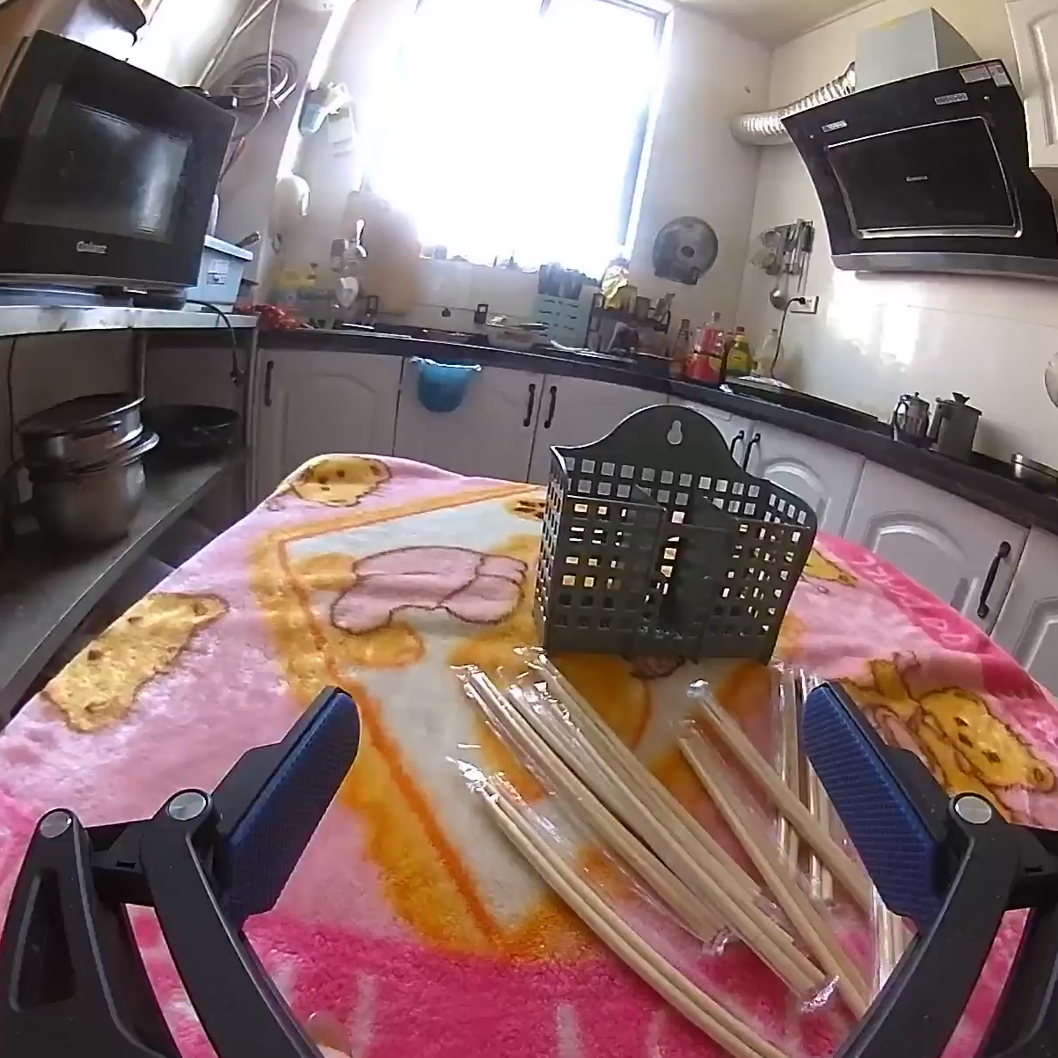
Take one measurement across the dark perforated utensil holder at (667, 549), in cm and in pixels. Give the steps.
True size ≈ 17.5 cm
Edges: (670, 654), (684, 407)
Apparent size = √((684 − 670)² + (654 − 407)²) = 247 px
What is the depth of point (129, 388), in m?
1.073
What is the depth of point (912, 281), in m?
1.319
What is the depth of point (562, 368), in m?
1.535
